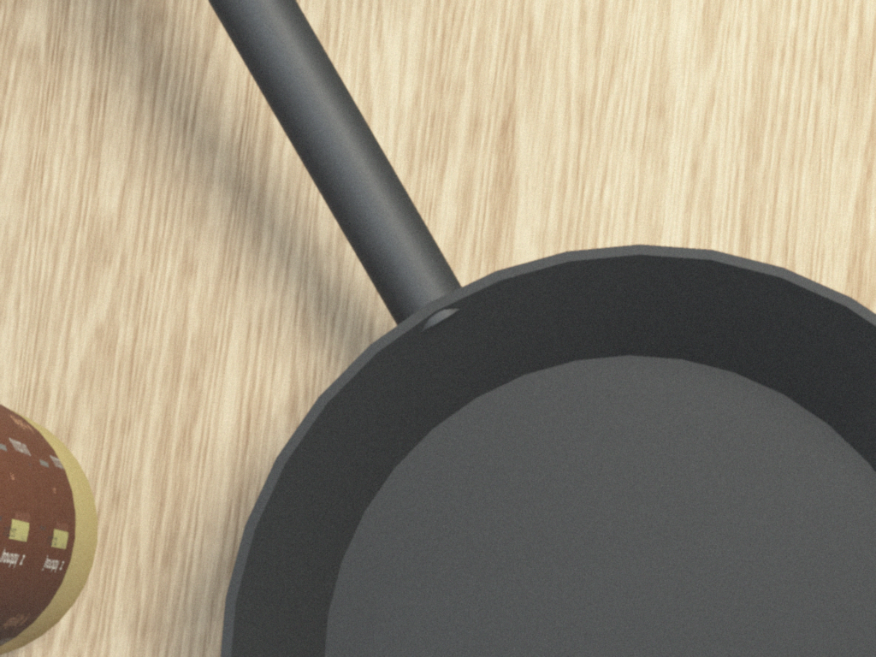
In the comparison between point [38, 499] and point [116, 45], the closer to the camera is point [38, 499].
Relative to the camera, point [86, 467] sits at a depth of 25.4 in.
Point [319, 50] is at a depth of 23.9 in.
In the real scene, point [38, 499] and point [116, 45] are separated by 6.9 in, point to point.
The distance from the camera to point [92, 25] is 26.1 in.
